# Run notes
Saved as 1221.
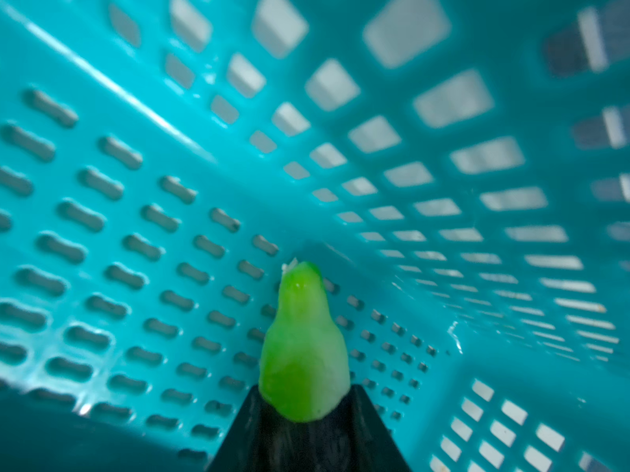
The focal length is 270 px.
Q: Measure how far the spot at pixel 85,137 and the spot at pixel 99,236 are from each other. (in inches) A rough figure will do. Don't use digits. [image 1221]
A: One inch.
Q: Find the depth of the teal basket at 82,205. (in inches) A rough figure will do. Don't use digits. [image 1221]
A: Three inches.
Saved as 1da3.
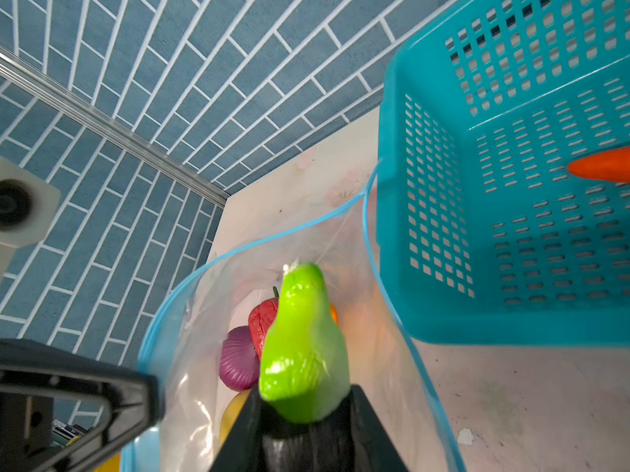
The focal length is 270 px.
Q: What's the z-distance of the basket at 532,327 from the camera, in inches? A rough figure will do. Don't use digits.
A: Five inches.
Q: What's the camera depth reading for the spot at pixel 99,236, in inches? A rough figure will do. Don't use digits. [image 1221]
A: Three inches.
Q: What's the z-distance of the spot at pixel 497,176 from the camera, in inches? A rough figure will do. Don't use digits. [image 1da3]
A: Ten inches.
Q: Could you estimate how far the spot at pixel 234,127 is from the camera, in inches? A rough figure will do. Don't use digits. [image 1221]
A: Three inches.
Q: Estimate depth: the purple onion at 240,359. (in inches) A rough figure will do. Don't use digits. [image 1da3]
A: Twelve inches.
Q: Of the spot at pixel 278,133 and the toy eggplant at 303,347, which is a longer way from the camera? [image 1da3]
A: The spot at pixel 278,133.
